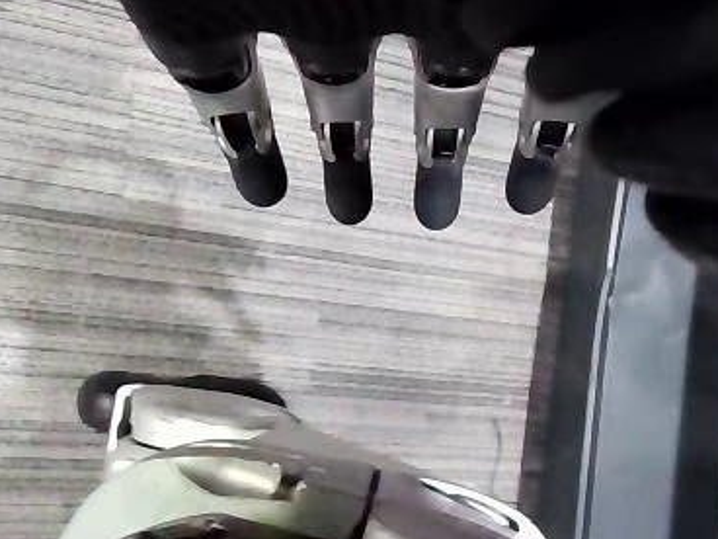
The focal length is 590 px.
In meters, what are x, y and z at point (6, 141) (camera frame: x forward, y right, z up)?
(0.572, -0.302, 0.106)

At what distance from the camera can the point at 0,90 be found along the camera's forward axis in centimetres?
57.4

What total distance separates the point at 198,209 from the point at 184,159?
0.157 ft

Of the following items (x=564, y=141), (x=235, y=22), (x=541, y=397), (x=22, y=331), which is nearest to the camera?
(x=235, y=22)

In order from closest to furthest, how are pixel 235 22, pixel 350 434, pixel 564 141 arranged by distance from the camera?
pixel 235 22 → pixel 564 141 → pixel 350 434

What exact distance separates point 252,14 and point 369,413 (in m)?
0.573

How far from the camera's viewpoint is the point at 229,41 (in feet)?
0.332

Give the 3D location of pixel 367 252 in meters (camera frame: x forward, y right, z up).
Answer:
(0.642, 0.011, 0.016)

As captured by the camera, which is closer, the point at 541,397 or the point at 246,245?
the point at 246,245

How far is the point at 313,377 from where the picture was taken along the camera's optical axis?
0.617 m

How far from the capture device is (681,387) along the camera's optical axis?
0.565m

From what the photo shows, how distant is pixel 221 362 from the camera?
597mm

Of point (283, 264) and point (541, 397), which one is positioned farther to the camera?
point (541, 397)

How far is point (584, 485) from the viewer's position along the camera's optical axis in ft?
1.742

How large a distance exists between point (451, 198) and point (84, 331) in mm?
487

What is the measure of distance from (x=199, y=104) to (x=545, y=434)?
0.634 metres

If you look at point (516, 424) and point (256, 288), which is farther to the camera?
point (516, 424)

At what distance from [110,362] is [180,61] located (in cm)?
52.0

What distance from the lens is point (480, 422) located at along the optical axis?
0.657 m

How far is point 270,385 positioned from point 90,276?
190 millimetres

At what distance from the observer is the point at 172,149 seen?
60.4cm

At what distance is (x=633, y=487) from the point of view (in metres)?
0.542

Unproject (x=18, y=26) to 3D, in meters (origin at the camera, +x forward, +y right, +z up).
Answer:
(0.582, -0.290, 0.204)
